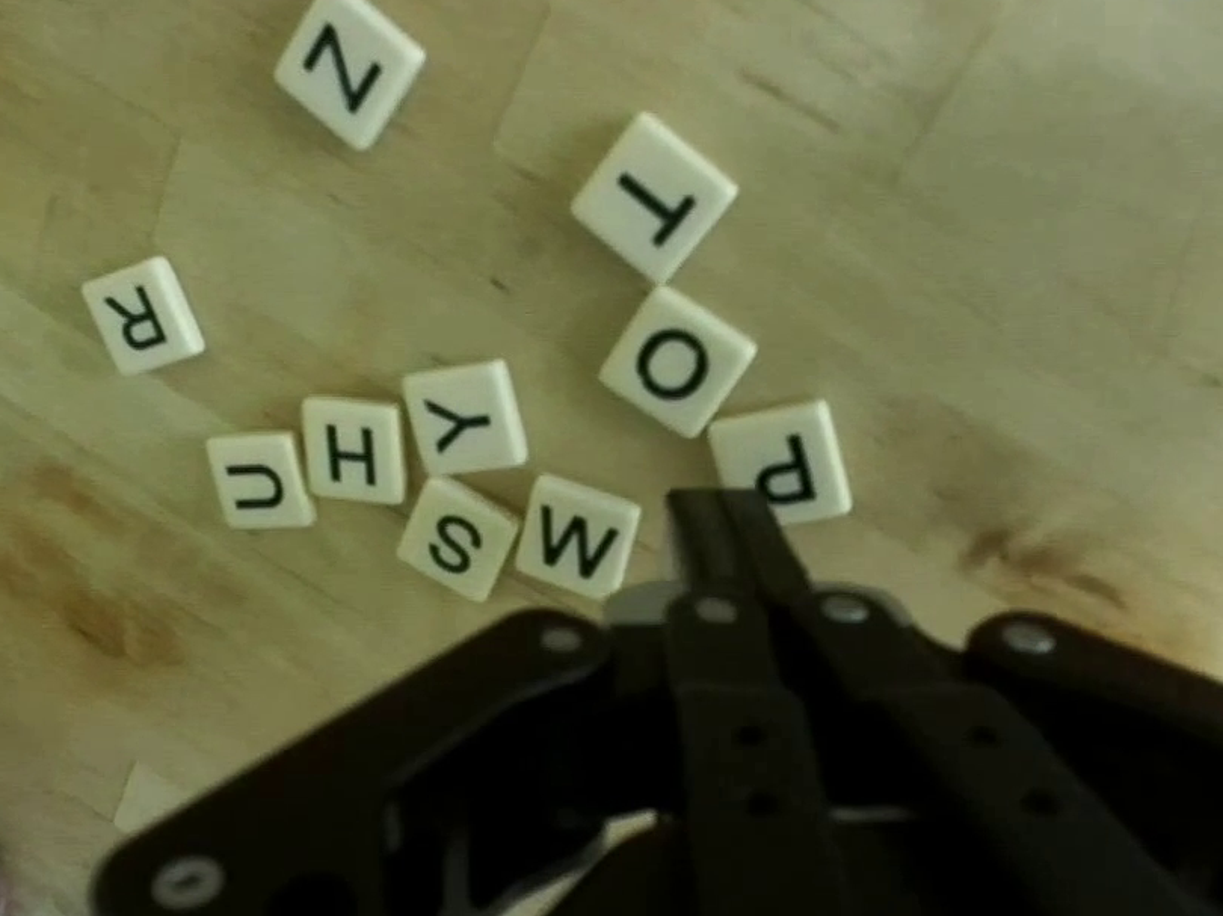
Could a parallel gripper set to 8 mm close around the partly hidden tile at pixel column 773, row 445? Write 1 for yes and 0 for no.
0

